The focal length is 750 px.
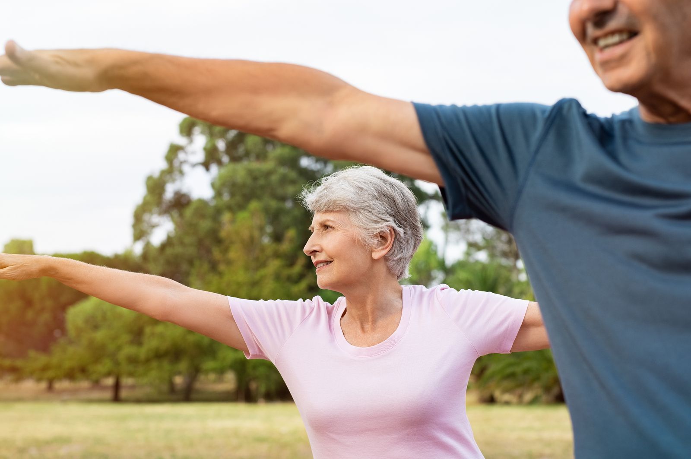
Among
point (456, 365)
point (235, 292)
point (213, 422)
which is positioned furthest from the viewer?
point (235, 292)

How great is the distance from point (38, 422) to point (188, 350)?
6.11 metres

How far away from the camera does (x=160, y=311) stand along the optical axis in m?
2.36

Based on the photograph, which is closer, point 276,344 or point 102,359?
point 276,344

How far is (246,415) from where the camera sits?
45.1ft

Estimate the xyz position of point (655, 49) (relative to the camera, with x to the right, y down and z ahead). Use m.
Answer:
(0.41, -0.24, 0.98)

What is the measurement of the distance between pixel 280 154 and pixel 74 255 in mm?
7706

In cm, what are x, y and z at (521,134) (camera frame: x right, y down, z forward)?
(24, -13, 102)

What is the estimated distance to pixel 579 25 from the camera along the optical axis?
1011 millimetres

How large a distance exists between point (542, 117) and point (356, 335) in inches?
65.3

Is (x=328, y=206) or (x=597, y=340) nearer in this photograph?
(x=597, y=340)

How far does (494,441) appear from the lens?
984cm

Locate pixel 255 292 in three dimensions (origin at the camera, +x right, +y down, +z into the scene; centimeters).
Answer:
(-235, 163, 1941)

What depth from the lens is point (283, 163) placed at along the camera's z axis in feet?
83.2

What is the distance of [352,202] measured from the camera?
2738 millimetres

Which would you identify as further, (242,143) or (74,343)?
(242,143)

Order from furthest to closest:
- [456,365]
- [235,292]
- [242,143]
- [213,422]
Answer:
[242,143]
[235,292]
[213,422]
[456,365]

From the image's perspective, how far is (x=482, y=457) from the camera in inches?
96.1

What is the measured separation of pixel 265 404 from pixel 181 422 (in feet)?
16.6

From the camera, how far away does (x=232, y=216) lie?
23.7 meters

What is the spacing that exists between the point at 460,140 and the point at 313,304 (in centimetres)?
173

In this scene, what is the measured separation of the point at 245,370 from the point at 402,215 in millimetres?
16444

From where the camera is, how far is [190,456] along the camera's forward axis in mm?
9195
